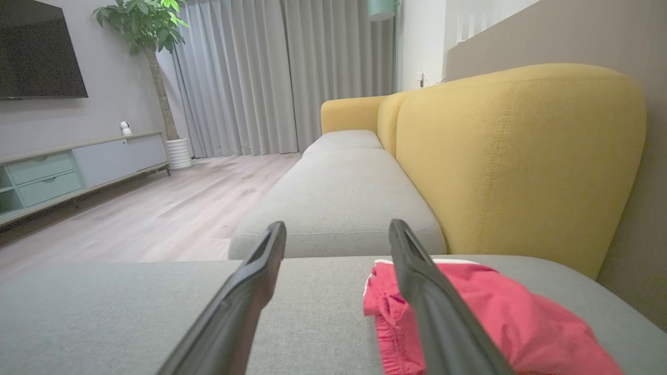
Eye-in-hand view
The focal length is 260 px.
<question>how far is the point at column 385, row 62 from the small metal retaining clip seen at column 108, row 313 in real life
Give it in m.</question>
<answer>no small metal retaining clip in view</answer>
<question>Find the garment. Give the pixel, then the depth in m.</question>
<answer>column 495, row 323, 0.21 m</answer>
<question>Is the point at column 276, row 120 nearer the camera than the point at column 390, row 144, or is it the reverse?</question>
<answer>point at column 390, row 144</answer>
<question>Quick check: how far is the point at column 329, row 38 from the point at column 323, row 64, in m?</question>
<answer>0.32</answer>
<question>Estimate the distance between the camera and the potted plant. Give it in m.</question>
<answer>2.69</answer>
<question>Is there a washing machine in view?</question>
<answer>no</answer>
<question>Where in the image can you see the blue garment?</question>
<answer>not in this picture</answer>
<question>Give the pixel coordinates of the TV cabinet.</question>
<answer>column 78, row 166</answer>
